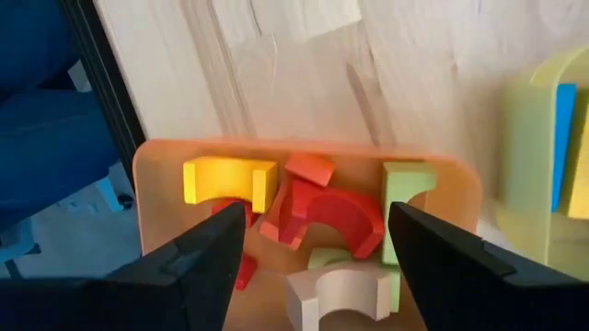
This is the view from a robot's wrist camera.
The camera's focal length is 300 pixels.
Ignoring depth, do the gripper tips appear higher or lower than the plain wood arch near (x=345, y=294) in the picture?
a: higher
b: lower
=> a
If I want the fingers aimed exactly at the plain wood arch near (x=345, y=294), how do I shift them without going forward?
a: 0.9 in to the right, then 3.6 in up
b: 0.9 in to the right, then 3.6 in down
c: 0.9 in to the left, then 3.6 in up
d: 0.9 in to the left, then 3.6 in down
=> b
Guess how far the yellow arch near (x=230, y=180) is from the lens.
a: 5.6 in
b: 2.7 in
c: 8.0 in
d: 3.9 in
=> c
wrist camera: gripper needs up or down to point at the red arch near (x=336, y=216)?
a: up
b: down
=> b
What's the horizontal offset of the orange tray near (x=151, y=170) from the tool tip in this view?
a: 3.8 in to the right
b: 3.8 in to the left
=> b
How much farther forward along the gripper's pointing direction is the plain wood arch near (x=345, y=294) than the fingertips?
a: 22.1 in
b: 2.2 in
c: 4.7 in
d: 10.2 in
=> b
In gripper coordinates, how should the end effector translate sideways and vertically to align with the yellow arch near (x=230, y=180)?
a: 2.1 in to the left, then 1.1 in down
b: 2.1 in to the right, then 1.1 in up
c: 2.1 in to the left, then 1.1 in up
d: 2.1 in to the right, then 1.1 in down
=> a
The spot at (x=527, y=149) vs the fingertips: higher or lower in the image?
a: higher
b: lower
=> a
